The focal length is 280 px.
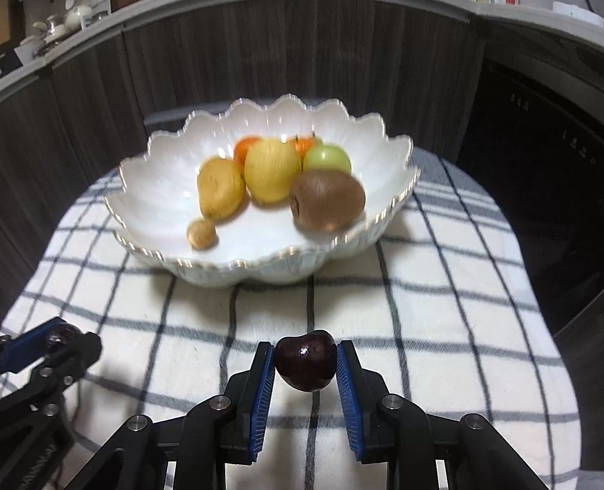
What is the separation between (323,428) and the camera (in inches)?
5.46

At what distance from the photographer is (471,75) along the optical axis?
56.0 cm

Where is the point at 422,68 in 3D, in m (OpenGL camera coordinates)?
(0.313, 0.483, -0.590)

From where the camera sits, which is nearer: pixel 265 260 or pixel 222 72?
pixel 265 260

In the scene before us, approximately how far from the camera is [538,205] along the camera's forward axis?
15.51 inches

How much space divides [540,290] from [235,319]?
1.752 ft

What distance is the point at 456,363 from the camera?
0.16 metres

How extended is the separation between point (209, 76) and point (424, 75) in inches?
22.80

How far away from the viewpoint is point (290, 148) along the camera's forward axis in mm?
251

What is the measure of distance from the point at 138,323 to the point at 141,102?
805 millimetres

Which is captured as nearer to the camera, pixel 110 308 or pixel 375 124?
pixel 110 308

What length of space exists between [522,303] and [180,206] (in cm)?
35.1

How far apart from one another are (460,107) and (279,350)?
0.84m

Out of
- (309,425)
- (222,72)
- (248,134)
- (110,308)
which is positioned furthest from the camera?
(222,72)

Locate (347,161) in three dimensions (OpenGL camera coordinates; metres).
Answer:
(0.043, 0.081, -0.259)

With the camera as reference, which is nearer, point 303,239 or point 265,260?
point 265,260

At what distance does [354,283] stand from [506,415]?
0.520 feet

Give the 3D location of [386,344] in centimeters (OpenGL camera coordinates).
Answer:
(5.9, -6.7, -17.8)

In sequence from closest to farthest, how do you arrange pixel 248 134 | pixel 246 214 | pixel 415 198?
pixel 246 214, pixel 415 198, pixel 248 134

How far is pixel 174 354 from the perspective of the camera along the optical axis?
17.4cm

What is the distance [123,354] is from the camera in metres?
0.17

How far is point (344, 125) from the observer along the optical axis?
0.31 meters

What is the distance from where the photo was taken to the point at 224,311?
19.8cm
